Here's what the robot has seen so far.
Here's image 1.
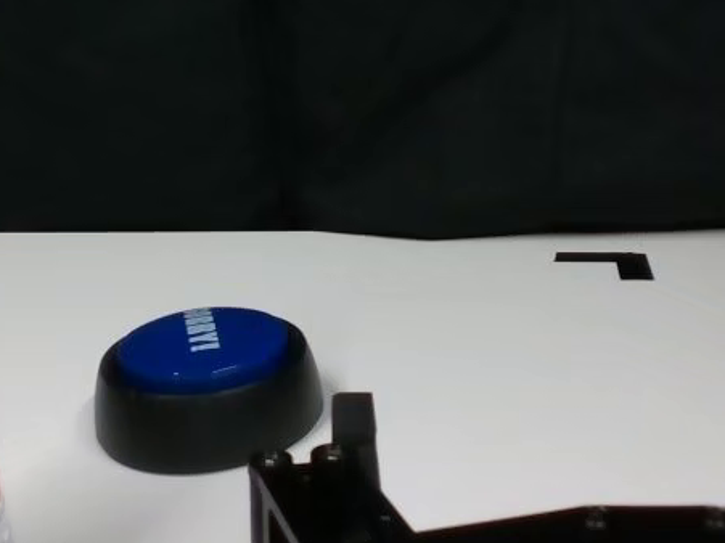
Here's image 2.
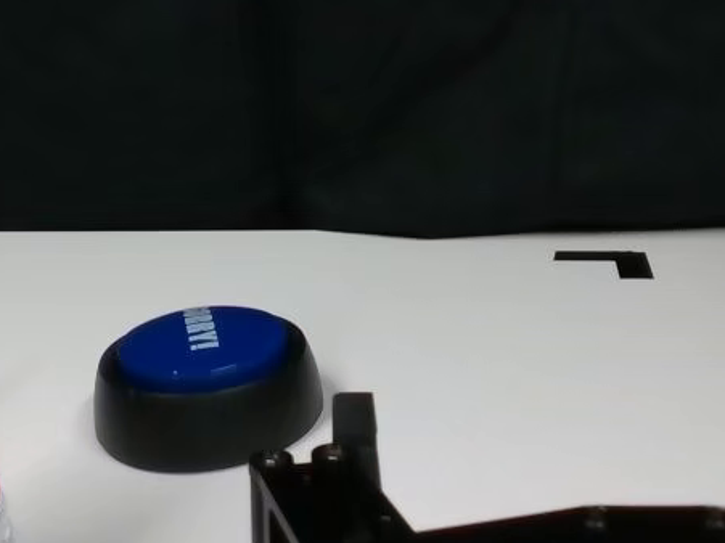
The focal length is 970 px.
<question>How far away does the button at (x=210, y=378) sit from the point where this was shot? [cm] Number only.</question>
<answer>33.7</answer>
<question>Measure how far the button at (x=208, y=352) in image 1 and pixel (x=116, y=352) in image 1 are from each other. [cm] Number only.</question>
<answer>4.0</answer>
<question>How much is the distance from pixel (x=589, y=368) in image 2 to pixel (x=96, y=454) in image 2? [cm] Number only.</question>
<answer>19.7</answer>
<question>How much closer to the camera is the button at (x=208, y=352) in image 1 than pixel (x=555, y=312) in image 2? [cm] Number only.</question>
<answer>10.9</answer>
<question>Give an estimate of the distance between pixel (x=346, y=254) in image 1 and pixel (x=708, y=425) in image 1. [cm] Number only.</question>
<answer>25.1</answer>
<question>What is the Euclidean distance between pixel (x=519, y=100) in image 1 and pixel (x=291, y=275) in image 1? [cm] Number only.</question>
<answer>15.6</answer>
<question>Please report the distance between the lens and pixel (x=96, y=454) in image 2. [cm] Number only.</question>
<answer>35.9</answer>
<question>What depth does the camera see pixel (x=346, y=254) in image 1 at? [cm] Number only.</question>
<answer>55.7</answer>
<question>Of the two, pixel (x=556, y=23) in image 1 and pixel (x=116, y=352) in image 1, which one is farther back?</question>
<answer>pixel (x=556, y=23) in image 1</answer>
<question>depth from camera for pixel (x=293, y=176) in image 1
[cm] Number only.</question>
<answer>60.5</answer>
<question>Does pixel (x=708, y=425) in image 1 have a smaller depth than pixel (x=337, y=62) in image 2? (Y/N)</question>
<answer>Y</answer>
